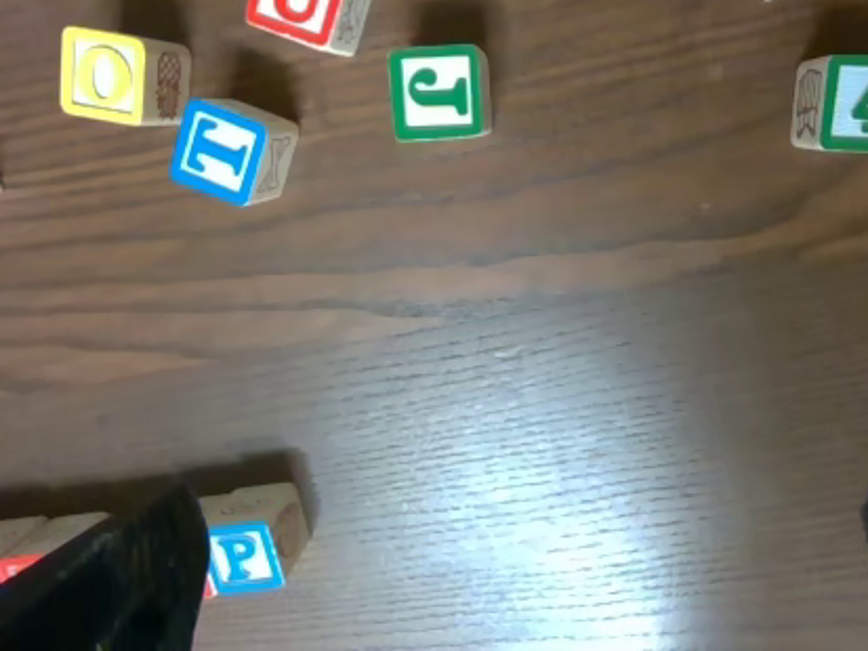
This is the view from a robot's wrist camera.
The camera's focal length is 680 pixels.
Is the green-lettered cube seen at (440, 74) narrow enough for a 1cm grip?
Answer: nope
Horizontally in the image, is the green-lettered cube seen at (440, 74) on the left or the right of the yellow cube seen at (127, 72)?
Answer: right
